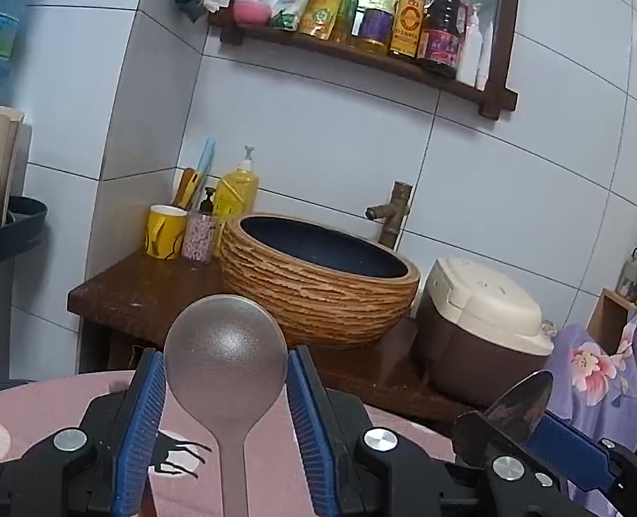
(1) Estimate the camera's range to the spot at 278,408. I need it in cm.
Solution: 52.6cm.
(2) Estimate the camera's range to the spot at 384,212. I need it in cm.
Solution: 94.2cm.
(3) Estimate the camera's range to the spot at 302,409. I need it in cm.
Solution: 10.1cm.
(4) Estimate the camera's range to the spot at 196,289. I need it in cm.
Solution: 80.4cm.
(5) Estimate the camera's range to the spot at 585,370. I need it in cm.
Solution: 68.4cm.
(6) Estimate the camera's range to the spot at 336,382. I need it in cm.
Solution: 65.2cm.
